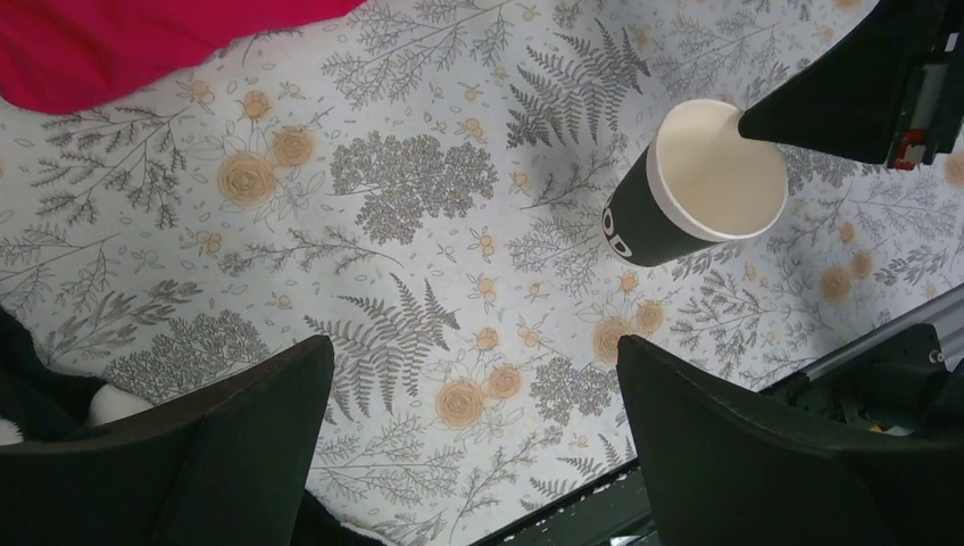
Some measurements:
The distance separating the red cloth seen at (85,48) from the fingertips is 33.4 centimeters.
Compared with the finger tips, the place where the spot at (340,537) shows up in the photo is lower.
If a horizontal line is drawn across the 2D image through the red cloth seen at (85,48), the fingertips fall below it.
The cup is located 23.0 centimeters from the end effector's fingertips.
